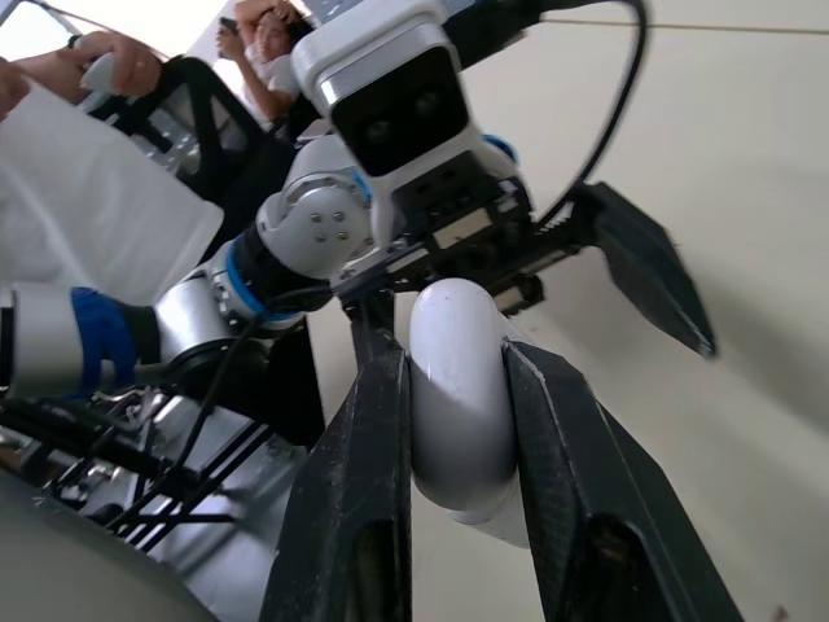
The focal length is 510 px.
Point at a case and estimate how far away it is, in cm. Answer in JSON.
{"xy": [455, 389], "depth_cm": 8.3}
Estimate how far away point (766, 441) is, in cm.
18.7
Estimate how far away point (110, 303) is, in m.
0.32
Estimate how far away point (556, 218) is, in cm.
18.6
